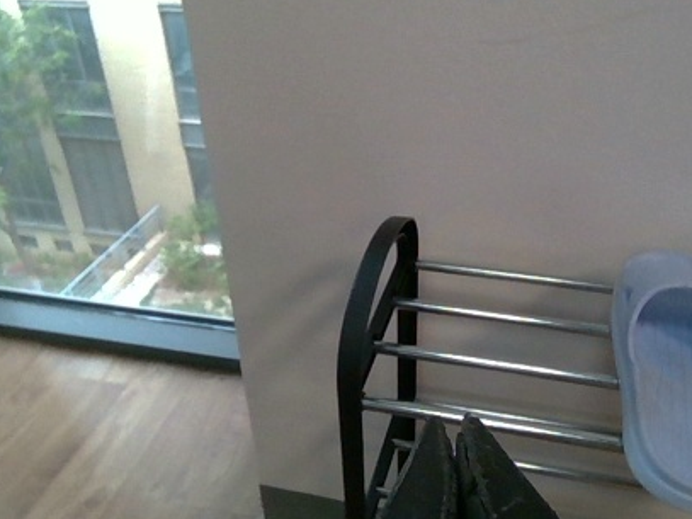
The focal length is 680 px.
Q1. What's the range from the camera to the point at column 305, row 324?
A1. 67.2 cm.

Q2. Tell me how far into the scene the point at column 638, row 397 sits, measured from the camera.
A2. 38.4 cm.

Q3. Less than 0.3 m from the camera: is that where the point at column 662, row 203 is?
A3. No.

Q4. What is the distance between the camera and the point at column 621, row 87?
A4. 46.6 cm.

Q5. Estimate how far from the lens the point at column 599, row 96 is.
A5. 47.4 cm.

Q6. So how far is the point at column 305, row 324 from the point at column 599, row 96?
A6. 34.7 cm.

